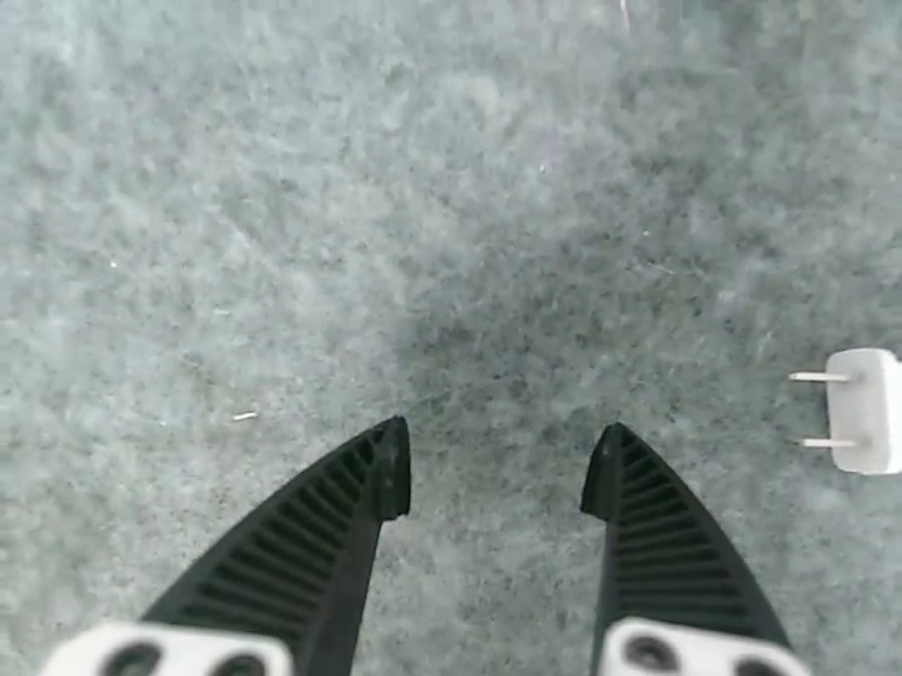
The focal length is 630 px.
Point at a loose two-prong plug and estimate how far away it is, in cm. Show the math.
Position in the image: (863, 411)
Opposite edges: (845, 351), (845, 471)
Apparent span = 471 − 351 = 120 px
Actual span ≈ 2.5 cm
Distance = focal length × actual span / apparent span = 630 × 2.5 / 120 = 13.1 cm
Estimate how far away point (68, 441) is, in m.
0.14
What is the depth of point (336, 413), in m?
0.14
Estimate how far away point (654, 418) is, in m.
0.14
